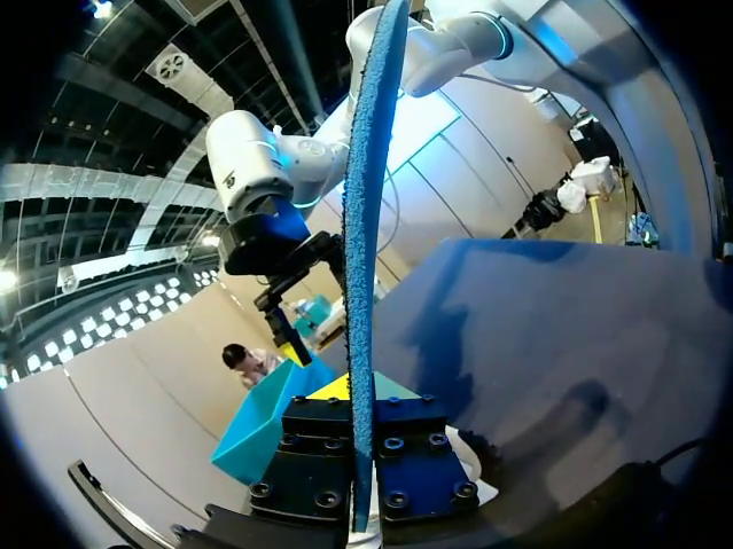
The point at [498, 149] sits 1.9 metres from the camera.
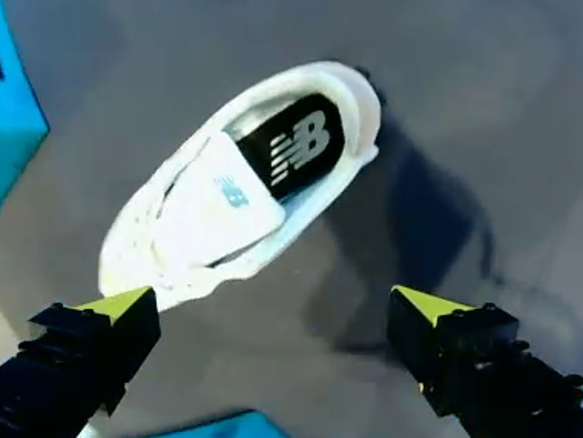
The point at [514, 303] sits 0.3 metres from the camera.
